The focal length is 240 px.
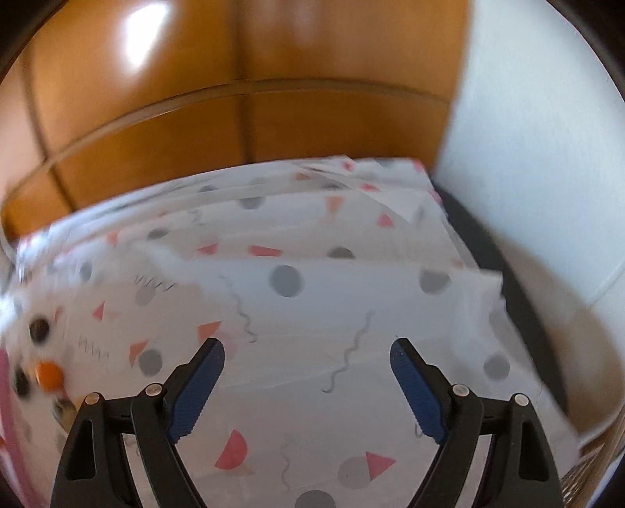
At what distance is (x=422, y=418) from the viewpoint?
7.0cm

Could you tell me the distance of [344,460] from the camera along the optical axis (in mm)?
147

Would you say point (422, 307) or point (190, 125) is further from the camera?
point (190, 125)

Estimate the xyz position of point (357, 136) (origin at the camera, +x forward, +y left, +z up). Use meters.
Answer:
(0.359, -0.086, 0.233)

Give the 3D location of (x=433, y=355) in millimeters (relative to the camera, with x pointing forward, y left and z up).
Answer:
(198, -120, -79)

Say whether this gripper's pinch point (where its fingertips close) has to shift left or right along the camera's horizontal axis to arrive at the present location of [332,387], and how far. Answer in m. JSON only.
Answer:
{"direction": "right", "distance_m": 0.020}

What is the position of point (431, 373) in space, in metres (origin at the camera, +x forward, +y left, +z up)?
(0.078, -0.048, -0.039)

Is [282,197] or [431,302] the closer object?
[431,302]

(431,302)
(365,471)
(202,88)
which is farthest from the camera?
(202,88)

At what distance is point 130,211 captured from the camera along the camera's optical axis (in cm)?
30.0

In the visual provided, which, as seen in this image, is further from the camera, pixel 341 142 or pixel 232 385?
pixel 341 142

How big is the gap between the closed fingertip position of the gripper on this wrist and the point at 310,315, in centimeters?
9.1

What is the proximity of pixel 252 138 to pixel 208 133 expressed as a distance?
70mm

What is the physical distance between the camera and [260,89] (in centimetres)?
26.8

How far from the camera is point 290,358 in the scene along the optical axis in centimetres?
20.0

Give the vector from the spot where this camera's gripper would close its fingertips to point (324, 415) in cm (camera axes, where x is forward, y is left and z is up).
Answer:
(4.2, -1.3, -7.9)

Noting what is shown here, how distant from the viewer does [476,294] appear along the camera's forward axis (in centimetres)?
18.5

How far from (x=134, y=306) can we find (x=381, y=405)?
0.912 ft

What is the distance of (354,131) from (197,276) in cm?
33.1

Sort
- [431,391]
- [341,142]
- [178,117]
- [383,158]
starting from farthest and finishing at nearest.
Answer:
[383,158], [341,142], [178,117], [431,391]

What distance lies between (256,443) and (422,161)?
53.5cm

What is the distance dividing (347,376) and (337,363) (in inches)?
0.58

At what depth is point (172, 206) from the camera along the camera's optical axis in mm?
314

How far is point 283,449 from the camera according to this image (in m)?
0.152

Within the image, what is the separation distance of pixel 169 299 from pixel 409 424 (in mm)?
270

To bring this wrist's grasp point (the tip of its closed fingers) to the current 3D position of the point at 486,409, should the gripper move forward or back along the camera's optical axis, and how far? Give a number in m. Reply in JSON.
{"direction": "back", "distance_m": 0.074}

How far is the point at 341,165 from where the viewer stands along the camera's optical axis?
0.337m
